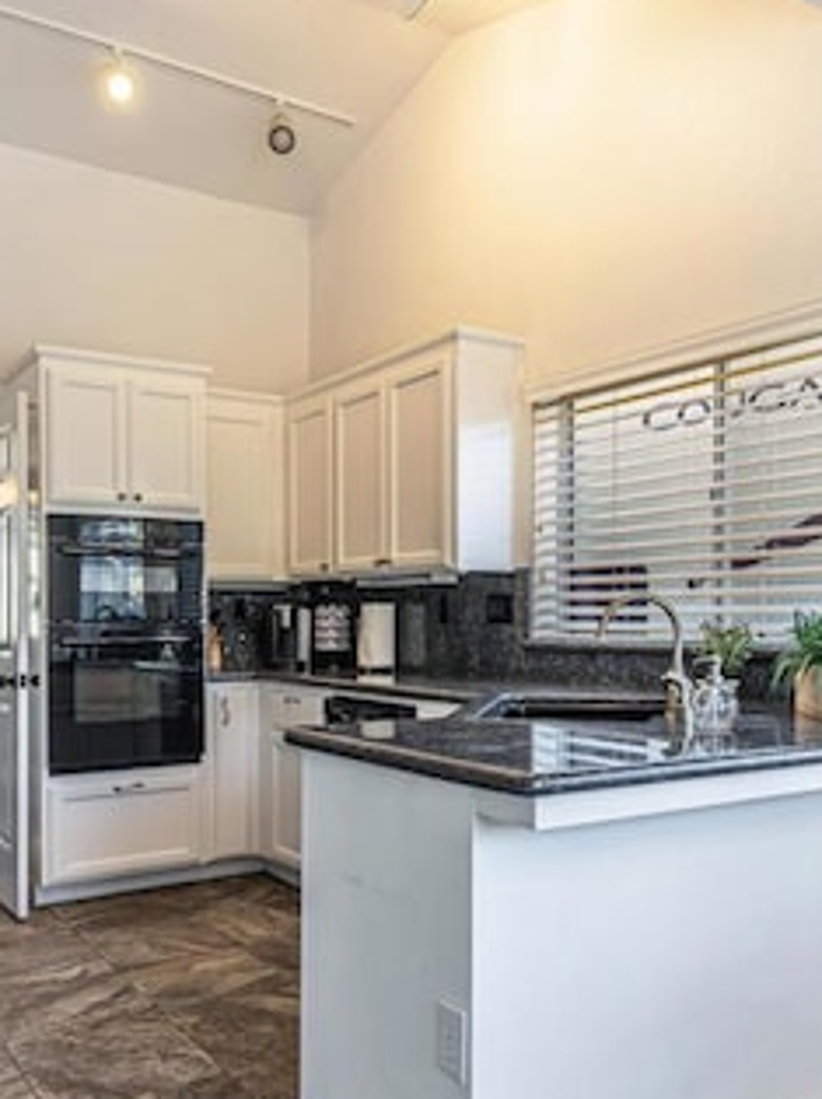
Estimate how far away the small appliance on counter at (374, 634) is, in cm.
466.0
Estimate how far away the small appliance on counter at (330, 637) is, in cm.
488.7
